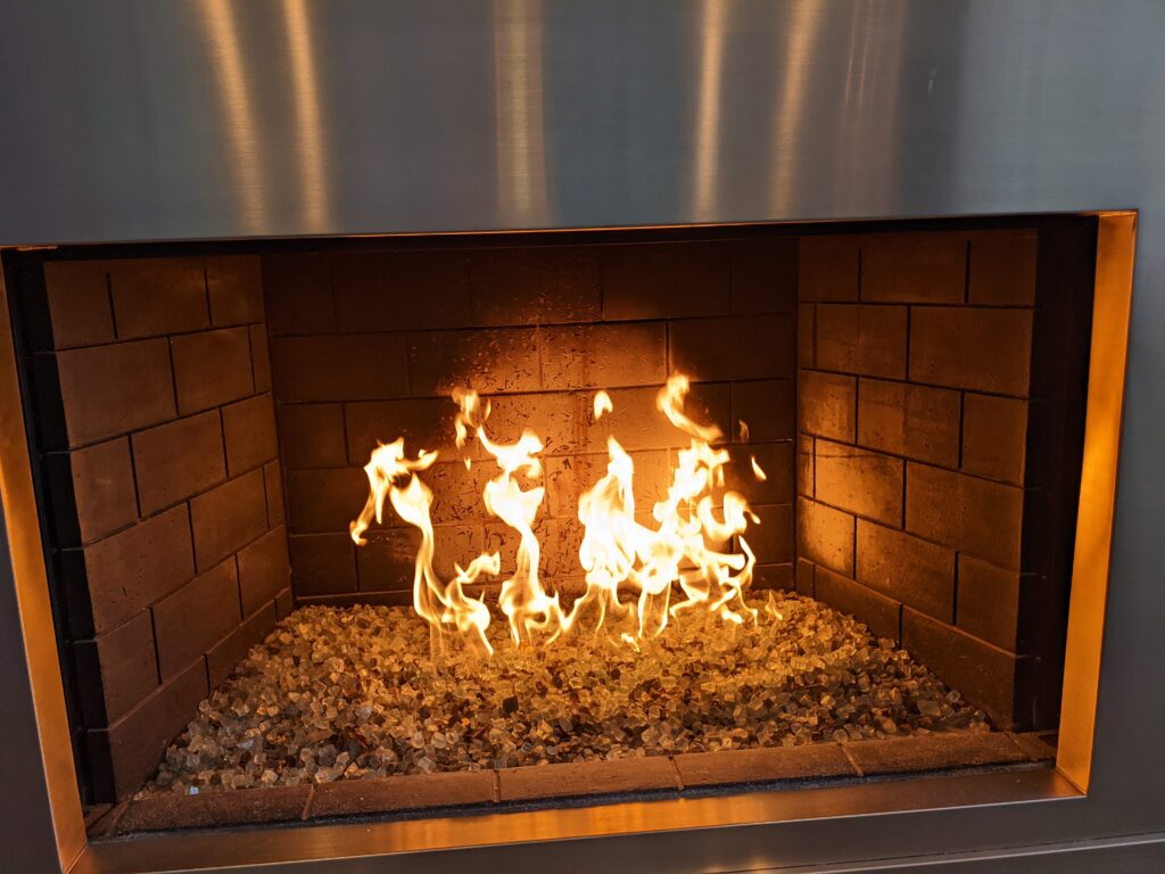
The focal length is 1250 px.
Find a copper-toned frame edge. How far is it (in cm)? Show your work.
Pixel: (1098, 492)
Edge pixels: (1074, 781), (1121, 212)
Size in pixels = √((1121 − 1074)² + (781 − 212)²) = 571 px
Actual size ≈ 61.3 cm
Distance from the camera = focal length × actual size ÷ size in pixels = 1250 × 61.3 ÷ 571 = 134.2 cm
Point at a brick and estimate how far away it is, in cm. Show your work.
Pixel: (214, 810)
Edge pixels: (118, 819), (305, 801)
Size in pixels = √((305 − 118)² + (819 − 801)²) = 188 px
Actual size ≈ 20.4 cm
Distance from the camera = focal length × actual size ÷ size in pixels = 1250 × 20.4 ÷ 188 = 135.6 cm
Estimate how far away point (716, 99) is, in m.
1.237
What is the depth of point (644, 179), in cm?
124.6
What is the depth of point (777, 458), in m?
1.920
